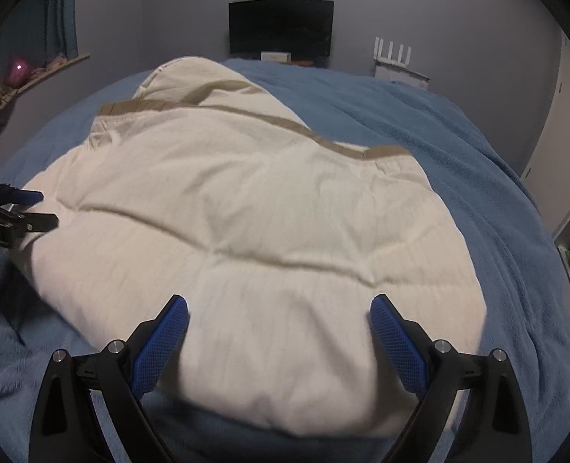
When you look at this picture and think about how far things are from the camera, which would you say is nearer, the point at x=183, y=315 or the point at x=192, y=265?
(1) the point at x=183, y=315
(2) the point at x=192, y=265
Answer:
1
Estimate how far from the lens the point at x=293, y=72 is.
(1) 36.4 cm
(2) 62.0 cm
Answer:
2
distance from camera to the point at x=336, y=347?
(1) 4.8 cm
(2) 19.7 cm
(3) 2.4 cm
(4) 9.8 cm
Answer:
4
